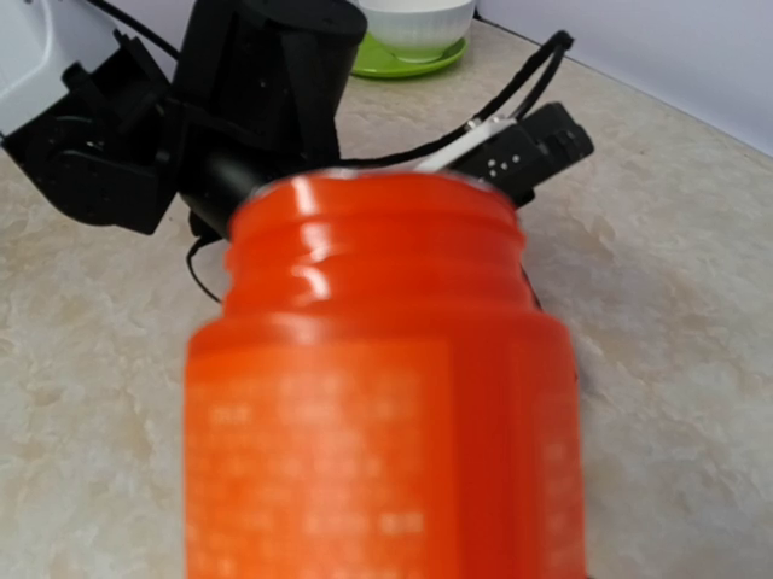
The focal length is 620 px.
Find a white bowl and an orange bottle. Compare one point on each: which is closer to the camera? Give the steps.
White bowl: pixel (417, 30), depth ≈ 58.1 cm
Orange bottle: pixel (382, 428), depth ≈ 6.0 cm
Depths: 6.0 < 58.1
Answer: orange bottle
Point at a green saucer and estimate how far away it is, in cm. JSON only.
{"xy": [375, 63], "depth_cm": 63.9}
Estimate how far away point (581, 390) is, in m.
0.31
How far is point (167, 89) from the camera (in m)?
0.28
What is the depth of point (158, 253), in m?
0.42
